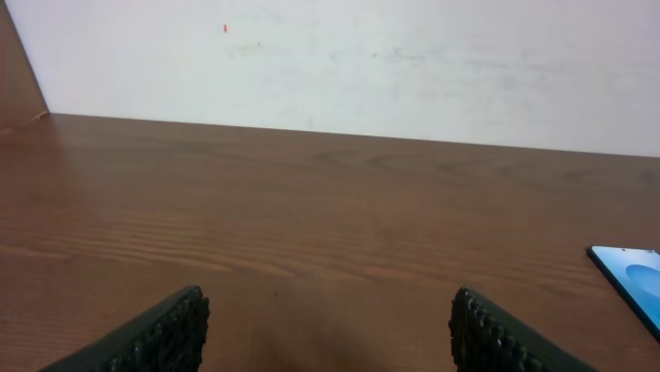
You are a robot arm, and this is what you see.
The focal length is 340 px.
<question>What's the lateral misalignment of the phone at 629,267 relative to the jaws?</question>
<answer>Looks like 30.9 centimetres right.</answer>
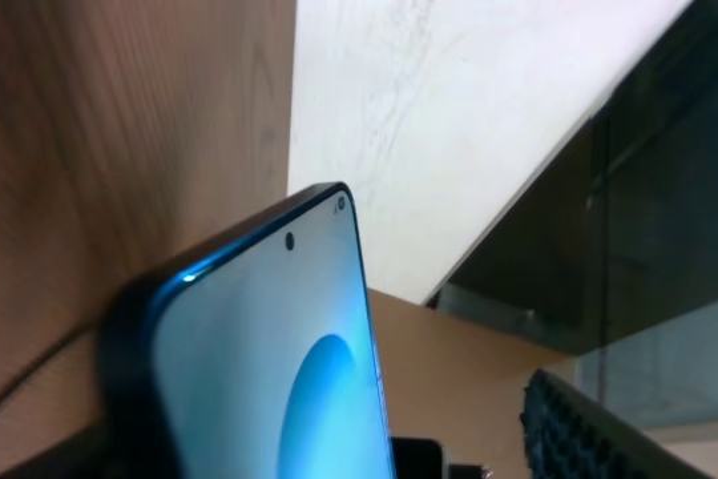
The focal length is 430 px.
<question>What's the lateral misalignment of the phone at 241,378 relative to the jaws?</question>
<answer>Looks like 1.8 centimetres left.</answer>
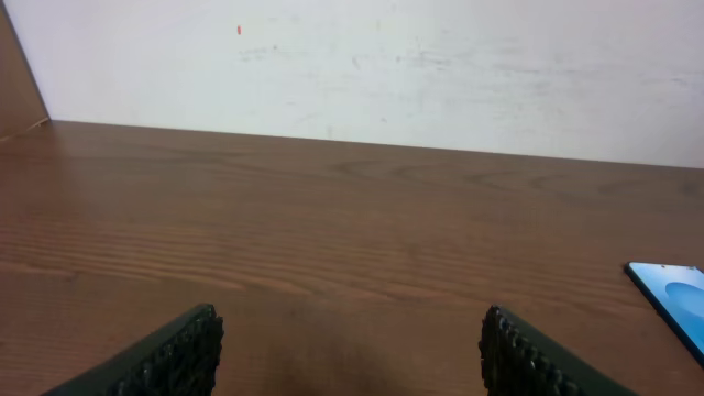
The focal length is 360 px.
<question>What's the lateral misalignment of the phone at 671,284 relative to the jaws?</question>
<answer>Looks like 31.0 centimetres right.</answer>
